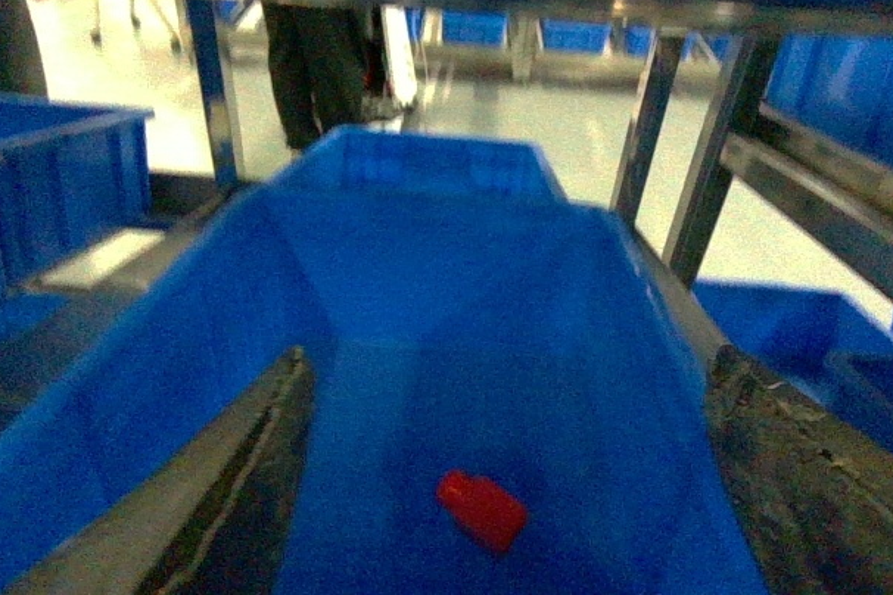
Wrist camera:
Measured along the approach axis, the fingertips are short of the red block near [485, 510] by 188mm.
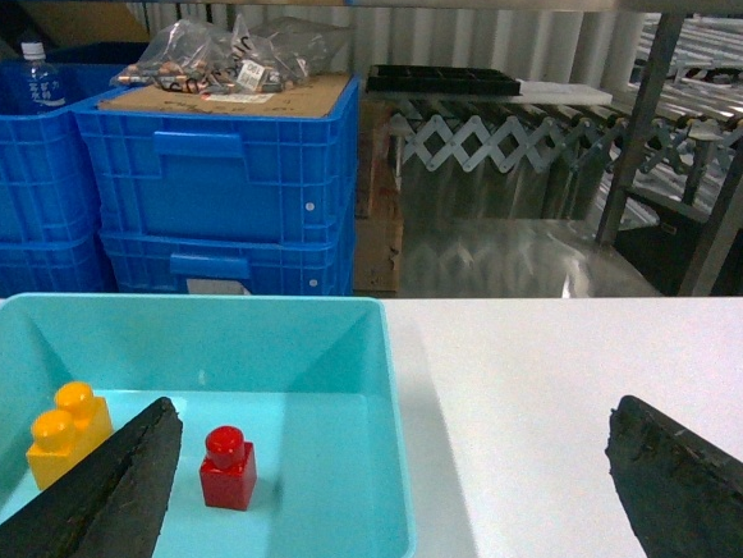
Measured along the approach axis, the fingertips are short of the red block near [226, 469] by 163mm.
